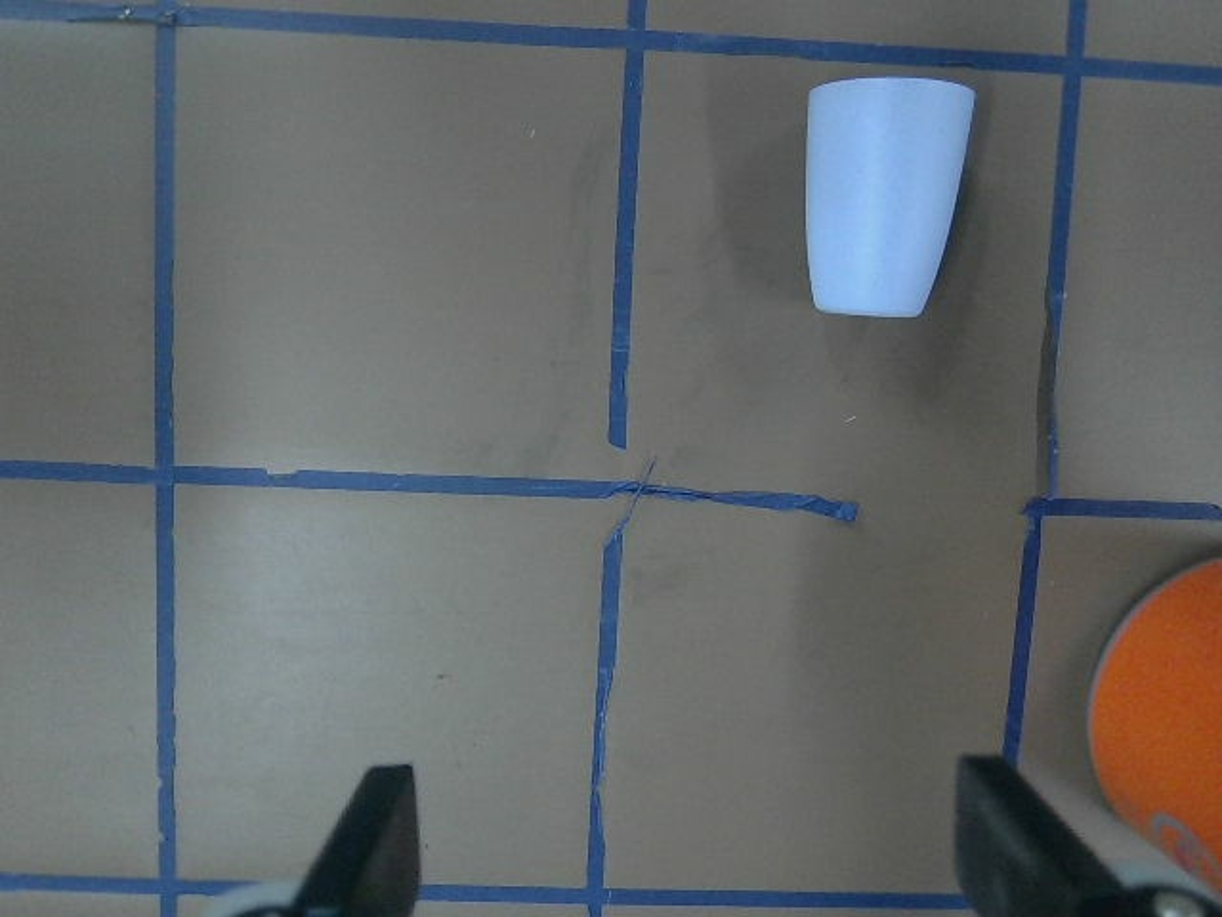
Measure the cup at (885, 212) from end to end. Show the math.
Actual size ≈ 10.6 cm
Edge pixels: (880, 316), (892, 79)
Apparent size = √((892 − 880)² + (316 − 79)²) = 237 px
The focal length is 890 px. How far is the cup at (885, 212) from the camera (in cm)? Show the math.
Depth = focal length × actual size ÷ apparent size = 890 × 10.6 ÷ 237 = 39.8 cm
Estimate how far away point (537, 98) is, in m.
0.464
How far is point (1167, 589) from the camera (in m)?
0.487
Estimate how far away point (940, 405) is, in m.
0.490
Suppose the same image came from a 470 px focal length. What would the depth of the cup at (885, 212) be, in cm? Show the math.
Depth = focal length × actual size ÷ apparent size = 470 × 10.6 ÷ 237 = 21.0 cm
